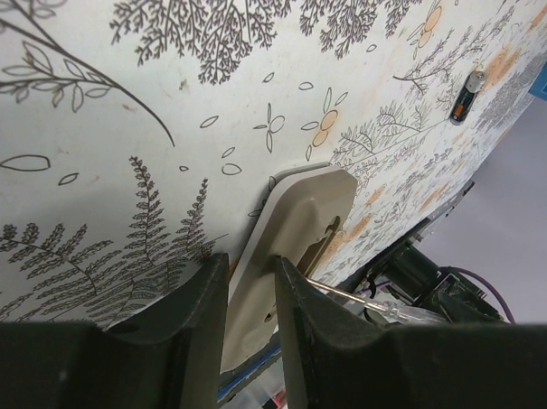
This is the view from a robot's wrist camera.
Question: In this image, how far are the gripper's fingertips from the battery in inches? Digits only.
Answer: 7.5

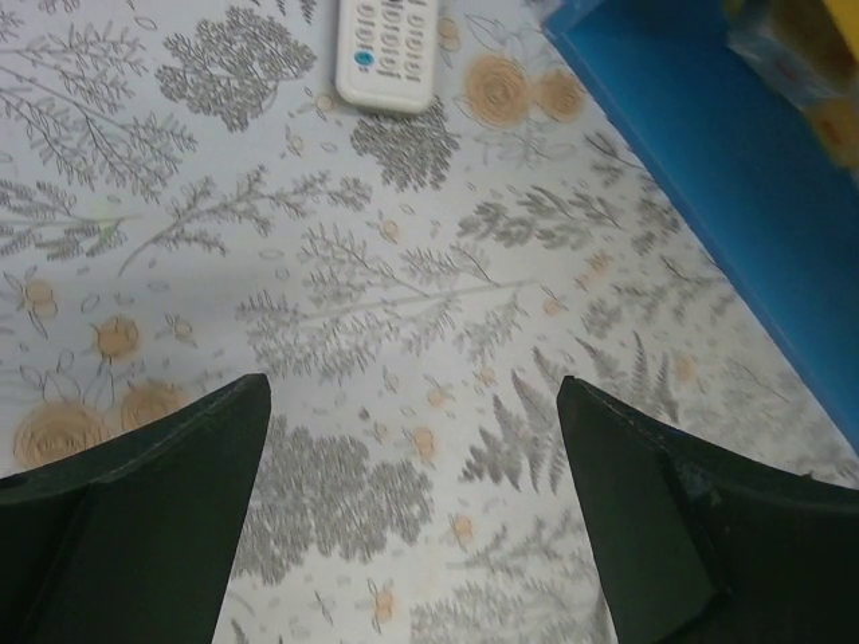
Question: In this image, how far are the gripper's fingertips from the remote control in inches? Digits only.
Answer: 7.5

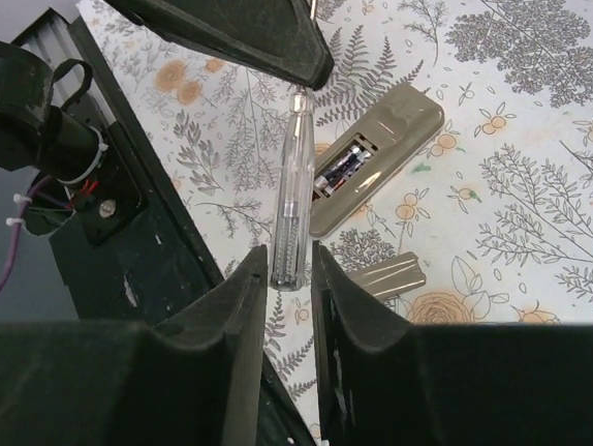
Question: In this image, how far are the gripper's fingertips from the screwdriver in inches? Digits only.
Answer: 0.3

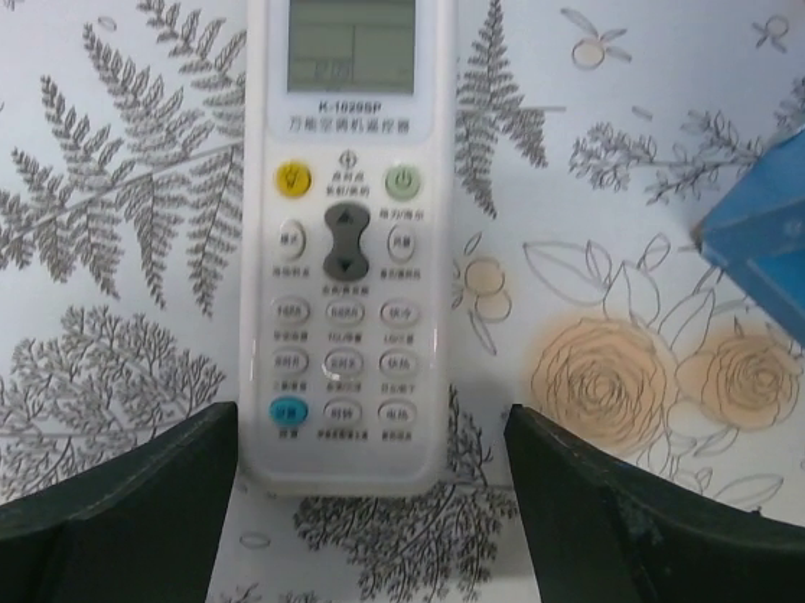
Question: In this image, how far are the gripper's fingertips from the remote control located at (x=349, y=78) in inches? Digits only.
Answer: 3.3

